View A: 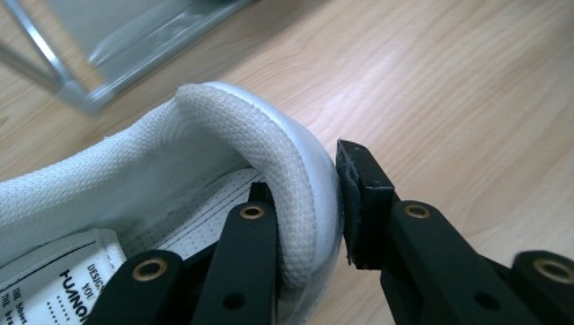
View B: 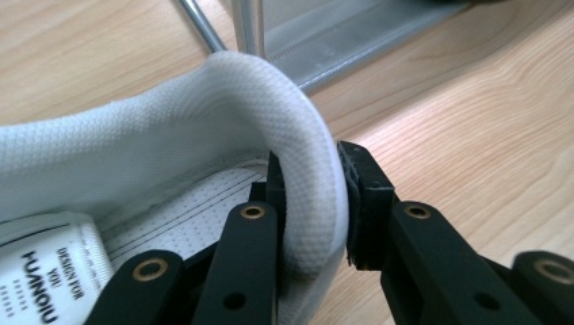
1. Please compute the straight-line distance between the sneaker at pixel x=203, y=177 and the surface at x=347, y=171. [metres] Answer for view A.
Best guess: 0.069 metres.
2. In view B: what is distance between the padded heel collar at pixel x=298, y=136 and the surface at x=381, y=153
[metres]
It comes to 0.099 metres.
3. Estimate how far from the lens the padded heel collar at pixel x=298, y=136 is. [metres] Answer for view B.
Around 0.076 metres.
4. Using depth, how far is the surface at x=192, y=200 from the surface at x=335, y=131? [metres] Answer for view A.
~0.117 metres
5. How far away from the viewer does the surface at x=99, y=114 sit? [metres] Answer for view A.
0.217 metres from the camera.
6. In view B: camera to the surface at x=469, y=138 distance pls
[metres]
It's roughly 0.169 metres from the lens.
